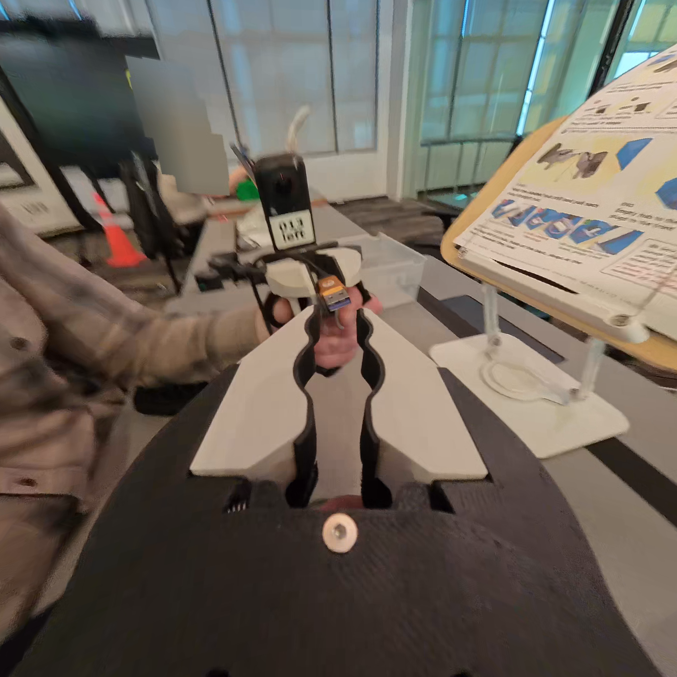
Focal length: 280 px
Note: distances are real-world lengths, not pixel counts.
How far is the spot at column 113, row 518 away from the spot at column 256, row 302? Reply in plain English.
Close to 66.7 cm.

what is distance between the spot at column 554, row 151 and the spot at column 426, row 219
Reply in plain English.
approx 400.7 cm

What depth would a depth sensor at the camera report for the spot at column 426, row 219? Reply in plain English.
Roughly 398.5 cm.

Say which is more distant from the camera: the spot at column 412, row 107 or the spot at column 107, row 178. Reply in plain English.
The spot at column 412, row 107 is the farther one.

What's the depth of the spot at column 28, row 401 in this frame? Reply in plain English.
Its depth is about 29.1 cm.

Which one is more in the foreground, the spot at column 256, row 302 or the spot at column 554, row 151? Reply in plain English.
The nearer one is the spot at column 554, row 151.

